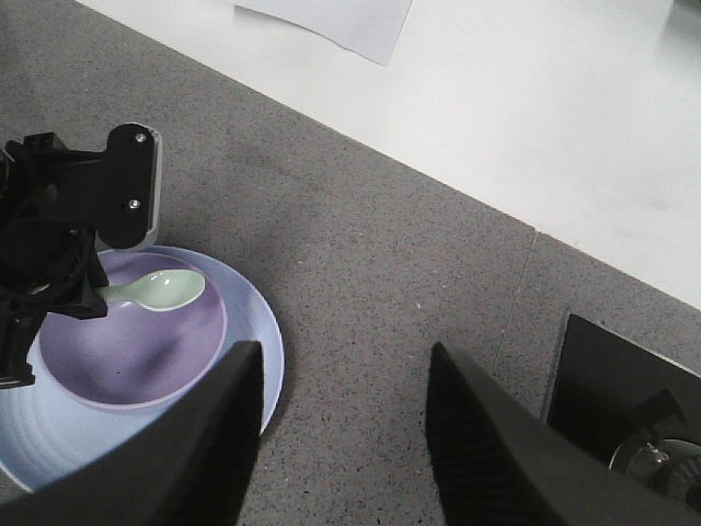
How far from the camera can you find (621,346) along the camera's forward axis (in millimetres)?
568

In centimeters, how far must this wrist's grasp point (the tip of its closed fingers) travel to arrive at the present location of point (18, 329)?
23.9

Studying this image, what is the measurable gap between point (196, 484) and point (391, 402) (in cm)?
42.7

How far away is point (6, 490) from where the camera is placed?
374 mm

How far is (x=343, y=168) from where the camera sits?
2.137ft

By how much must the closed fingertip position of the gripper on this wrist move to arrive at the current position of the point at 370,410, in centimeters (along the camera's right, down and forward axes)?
(1.6, 11.3, 34.9)

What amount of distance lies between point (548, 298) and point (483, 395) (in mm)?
538

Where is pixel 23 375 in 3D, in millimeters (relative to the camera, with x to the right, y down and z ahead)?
(-172, 69, 288)

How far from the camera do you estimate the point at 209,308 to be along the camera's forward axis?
17.80 inches

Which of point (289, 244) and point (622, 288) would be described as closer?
point (289, 244)

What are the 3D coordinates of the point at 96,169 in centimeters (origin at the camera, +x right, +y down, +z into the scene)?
(-13.5, -4.0, 28.9)

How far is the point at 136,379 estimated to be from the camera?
17.12 inches

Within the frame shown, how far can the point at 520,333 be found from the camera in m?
0.557

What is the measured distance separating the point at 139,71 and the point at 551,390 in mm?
597

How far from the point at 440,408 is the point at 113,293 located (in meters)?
0.340

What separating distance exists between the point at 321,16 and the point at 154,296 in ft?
1.191

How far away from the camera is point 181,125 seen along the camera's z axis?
25.01 inches

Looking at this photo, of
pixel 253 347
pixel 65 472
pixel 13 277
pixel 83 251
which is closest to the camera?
pixel 253 347

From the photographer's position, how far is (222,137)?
63.9cm

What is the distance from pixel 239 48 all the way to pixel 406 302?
0.380 meters

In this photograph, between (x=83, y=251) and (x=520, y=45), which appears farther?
(x=520, y=45)

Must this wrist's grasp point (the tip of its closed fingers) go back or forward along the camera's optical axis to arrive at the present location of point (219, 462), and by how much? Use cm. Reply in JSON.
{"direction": "back", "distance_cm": 3.9}

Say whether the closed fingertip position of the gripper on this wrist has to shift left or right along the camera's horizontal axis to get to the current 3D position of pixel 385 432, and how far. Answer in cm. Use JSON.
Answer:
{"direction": "right", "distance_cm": 2.8}

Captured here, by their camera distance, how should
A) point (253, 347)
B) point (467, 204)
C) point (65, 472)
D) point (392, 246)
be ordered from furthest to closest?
point (467, 204) → point (392, 246) → point (65, 472) → point (253, 347)

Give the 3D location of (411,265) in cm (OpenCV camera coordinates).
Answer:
(6.4, 2.3, 58.2)

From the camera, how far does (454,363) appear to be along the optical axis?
105 millimetres

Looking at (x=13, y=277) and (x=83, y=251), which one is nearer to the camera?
(x=13, y=277)
